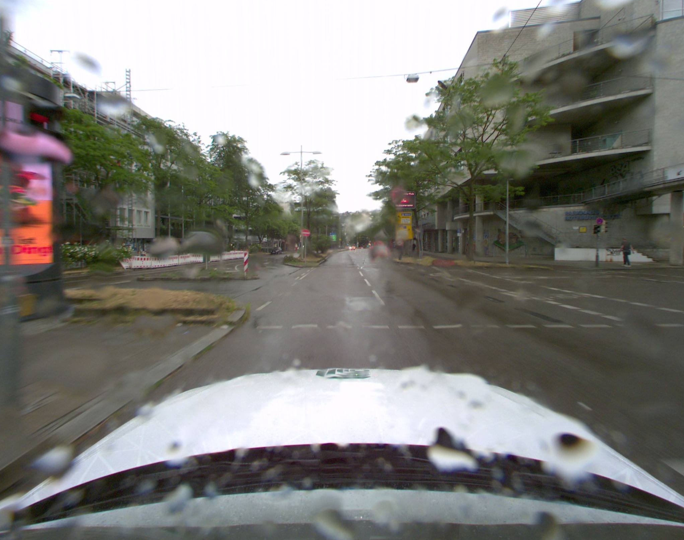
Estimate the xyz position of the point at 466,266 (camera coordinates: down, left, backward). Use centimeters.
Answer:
(-28, -880, -2325)

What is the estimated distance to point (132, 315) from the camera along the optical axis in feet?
22.3

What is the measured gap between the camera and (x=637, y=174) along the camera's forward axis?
22164mm

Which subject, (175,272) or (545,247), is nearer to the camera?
(175,272)

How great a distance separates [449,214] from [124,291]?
46.6 meters

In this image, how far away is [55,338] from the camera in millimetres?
5562

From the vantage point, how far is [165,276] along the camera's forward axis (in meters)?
17.4

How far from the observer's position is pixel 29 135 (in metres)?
2.91

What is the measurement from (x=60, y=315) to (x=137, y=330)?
99.4 inches

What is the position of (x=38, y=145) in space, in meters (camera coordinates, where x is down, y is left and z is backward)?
(-1.20, 2.97, -3.05)

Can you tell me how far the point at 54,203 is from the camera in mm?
6895

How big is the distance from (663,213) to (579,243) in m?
5.77

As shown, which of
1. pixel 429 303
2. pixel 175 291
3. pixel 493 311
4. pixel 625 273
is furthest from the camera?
pixel 625 273

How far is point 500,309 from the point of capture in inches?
318

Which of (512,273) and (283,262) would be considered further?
(283,262)

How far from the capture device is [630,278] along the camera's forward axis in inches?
571

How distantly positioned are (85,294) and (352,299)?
720 cm

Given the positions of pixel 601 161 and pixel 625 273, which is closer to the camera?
pixel 625 273

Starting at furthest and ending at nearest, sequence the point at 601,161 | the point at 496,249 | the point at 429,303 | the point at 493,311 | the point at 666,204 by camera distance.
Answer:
1. the point at 496,249
2. the point at 601,161
3. the point at 666,204
4. the point at 429,303
5. the point at 493,311

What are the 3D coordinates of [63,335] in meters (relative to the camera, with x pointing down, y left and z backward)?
(1.11, 4.83, -5.66)

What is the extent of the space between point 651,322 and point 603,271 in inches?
564

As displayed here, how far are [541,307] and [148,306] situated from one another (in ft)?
30.1

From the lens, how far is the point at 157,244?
3444 centimetres
